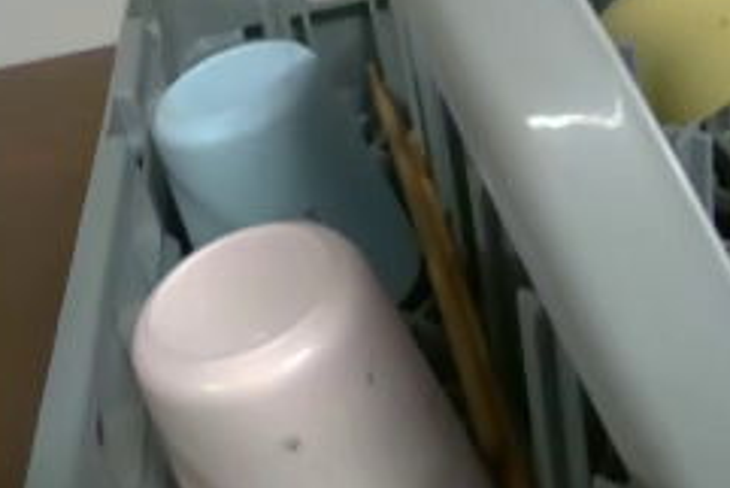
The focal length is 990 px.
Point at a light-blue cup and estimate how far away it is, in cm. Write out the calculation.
Position in the image: (268, 153)
Endpoints: (188, 236), (367, 147)
Apparent size = sqrt((367 - 188)**2 + (236 - 147)**2) = 200 px
Real size ~ 6.5 cm
Depth = focal length * real size / apparent size = 990 * 6.5 / 200 = 32.2 cm
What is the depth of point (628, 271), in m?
0.127
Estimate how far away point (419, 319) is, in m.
0.322
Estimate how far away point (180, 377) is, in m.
0.208
